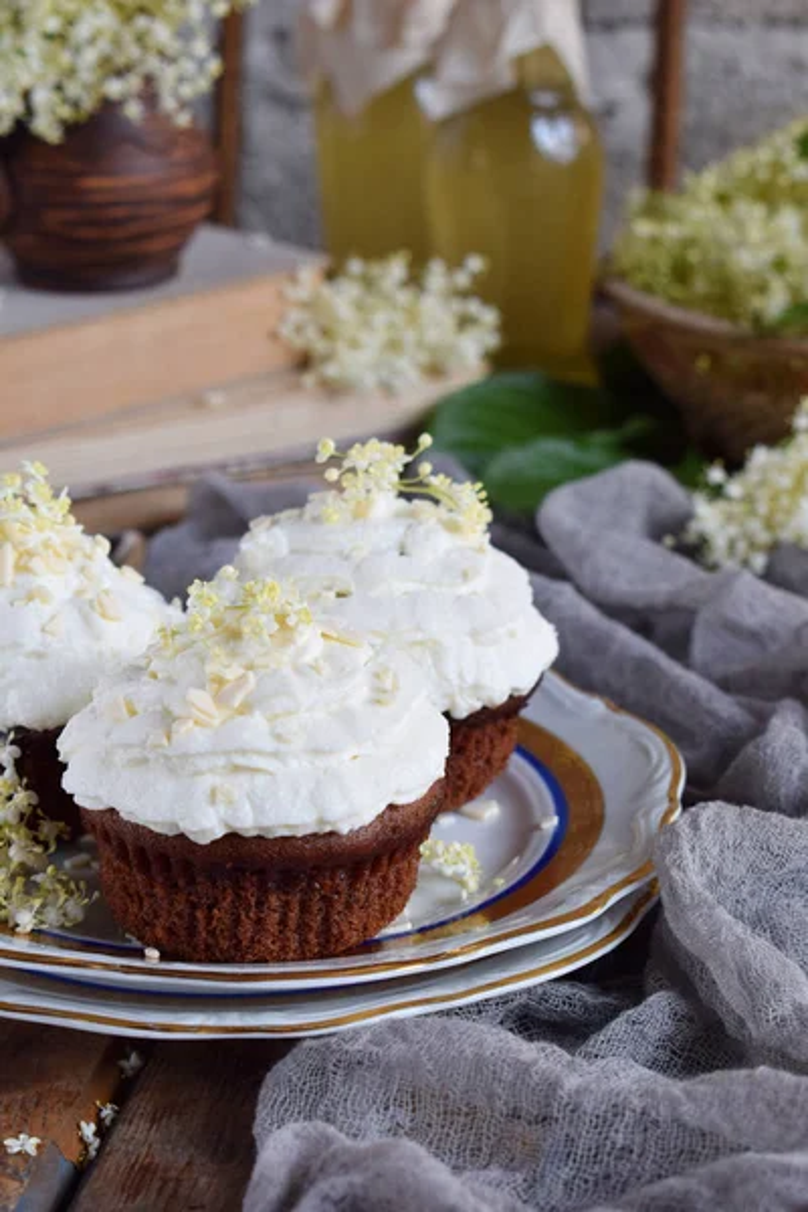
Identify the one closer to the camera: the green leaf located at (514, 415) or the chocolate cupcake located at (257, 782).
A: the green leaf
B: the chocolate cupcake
B: the chocolate cupcake
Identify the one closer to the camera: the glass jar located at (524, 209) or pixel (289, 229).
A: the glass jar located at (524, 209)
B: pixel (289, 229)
A: the glass jar located at (524, 209)
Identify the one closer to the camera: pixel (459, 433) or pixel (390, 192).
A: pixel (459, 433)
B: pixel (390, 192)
A: pixel (459, 433)
